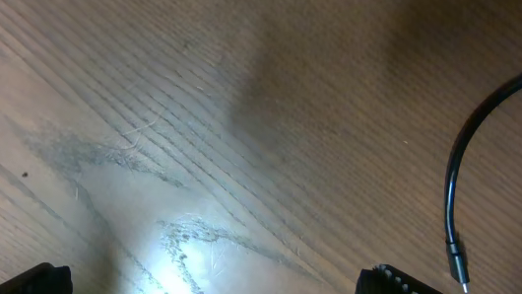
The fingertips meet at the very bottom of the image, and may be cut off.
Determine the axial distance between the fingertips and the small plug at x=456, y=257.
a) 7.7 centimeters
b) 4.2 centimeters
a
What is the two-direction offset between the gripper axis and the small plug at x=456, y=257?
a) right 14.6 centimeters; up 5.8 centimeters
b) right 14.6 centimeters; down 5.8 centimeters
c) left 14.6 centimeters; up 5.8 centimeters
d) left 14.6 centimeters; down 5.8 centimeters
b
